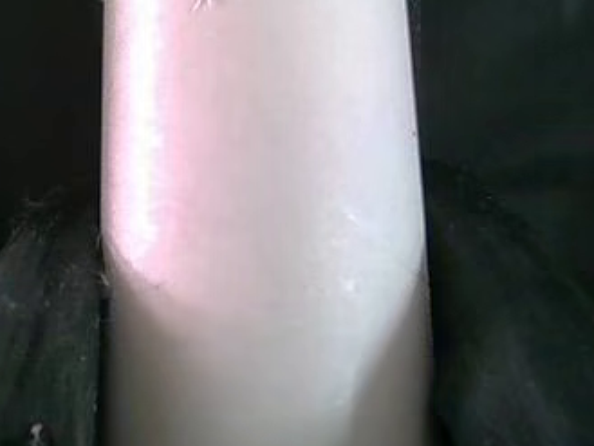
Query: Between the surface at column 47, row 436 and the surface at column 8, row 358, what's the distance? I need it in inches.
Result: 0.3 in
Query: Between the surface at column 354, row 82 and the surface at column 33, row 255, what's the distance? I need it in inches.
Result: 1.4 in
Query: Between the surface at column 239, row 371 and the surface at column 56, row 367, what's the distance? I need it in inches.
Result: 0.7 in
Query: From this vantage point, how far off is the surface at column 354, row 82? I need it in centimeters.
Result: 7.0 cm
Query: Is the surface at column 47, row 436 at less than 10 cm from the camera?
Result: yes
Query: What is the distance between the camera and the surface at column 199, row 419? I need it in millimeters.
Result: 69 mm
